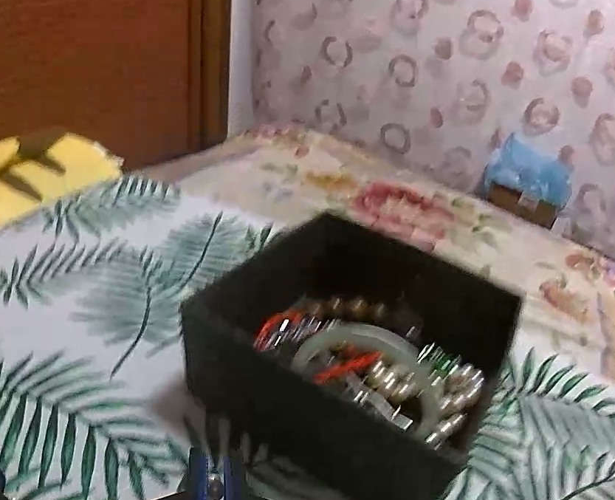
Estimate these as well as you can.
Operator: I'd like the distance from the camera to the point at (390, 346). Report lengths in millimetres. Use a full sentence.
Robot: The image puts the point at (390, 346) at a depth of 220 millimetres.
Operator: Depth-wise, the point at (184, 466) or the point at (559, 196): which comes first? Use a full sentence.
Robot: When the point at (184, 466) and the point at (559, 196) are compared by distance to the camera, the closer is the point at (184, 466).
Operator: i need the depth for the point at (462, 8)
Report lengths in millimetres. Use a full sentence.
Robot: The point at (462, 8) appears at a camera distance of 1686 millimetres.
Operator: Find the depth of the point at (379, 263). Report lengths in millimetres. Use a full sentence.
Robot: The estimated depth of the point at (379, 263) from the camera is 265 millimetres.
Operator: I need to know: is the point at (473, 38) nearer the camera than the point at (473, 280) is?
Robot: no
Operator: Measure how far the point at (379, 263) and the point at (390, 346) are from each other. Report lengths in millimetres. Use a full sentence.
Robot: The direct distance between the point at (379, 263) and the point at (390, 346) works out to 60 millimetres.
